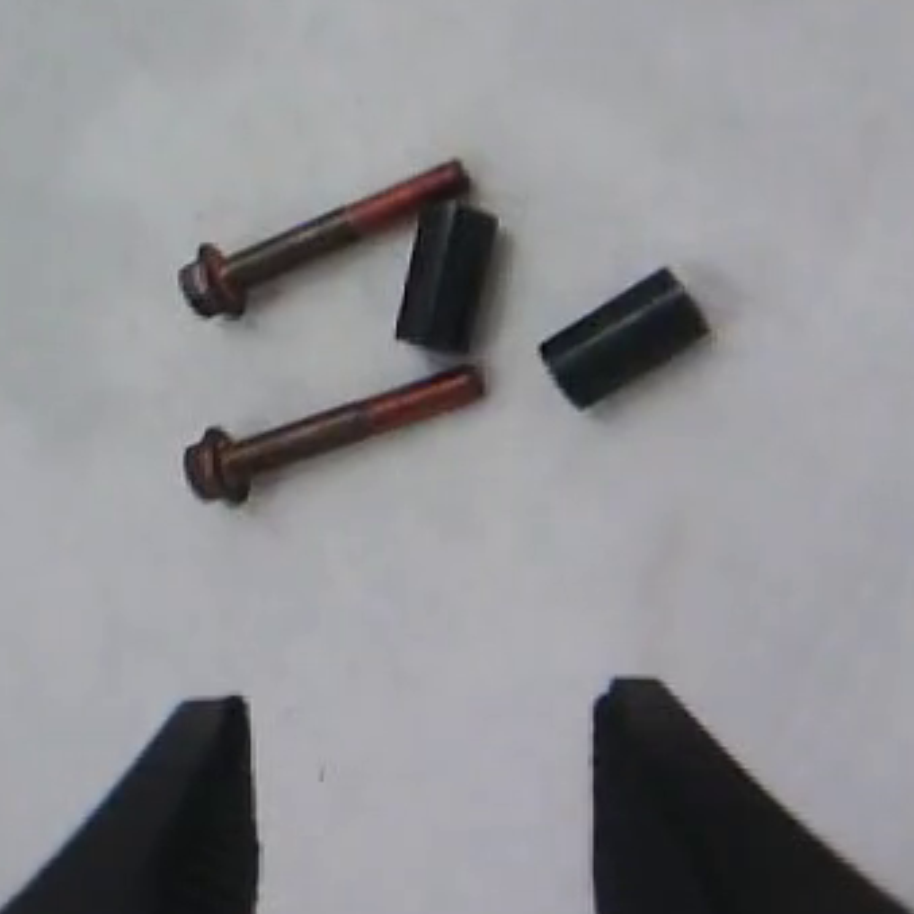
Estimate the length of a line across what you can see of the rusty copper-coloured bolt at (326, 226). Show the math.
Real span ≈ 7.2 cm
Edges: (186, 297), (456, 162)
Span in the image = √((456 - 186)² + (297 - 162)²) = 302 px
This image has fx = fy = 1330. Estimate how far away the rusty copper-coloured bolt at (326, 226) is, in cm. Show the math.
Depth = focal length · real span / span in the image = 1330 · 7.2 / 302 = 31.7 cm
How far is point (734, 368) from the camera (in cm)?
28.9
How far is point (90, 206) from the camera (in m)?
0.349
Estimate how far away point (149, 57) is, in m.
0.347
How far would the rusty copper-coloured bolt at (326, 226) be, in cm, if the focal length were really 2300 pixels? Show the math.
Depth = focal length · real span / span in the image = 2300 · 7.2 / 302 = 54.8 cm
